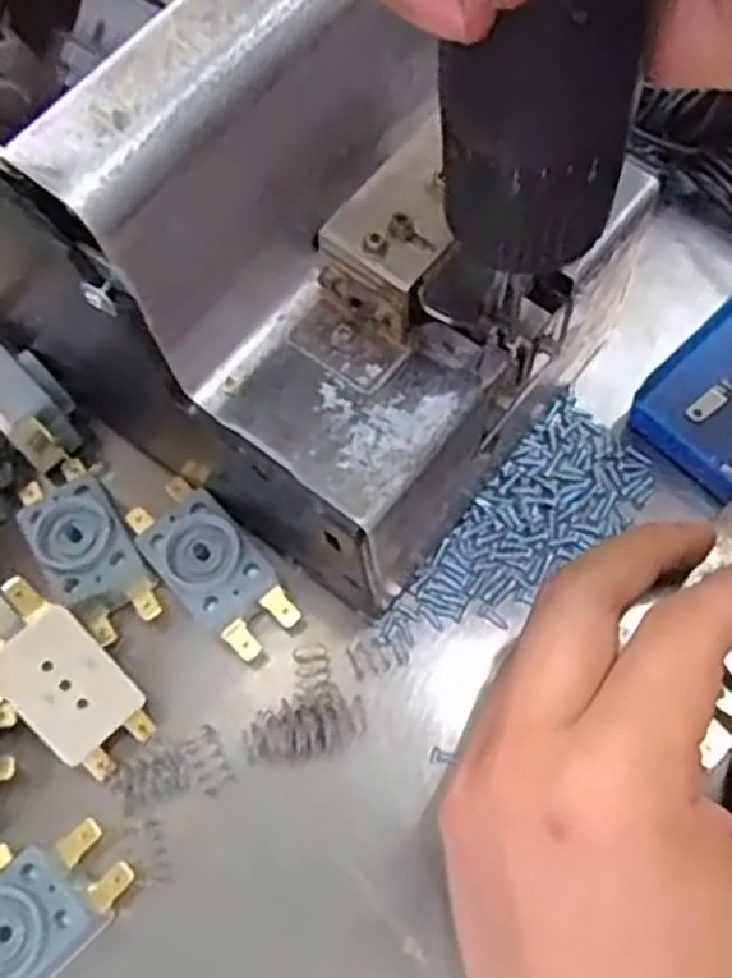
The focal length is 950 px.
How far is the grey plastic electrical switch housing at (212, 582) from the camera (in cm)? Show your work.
Edge pixels: (122, 499), (262, 658)
Real span ≈ 6.2 cm
Span in pixels = √((262 − 122)² + (658 − 499)²) = 212 px
Distance from the camera = focal length × real span / span in pixels = 950 × 6.2 / 212 = 27.8 cm
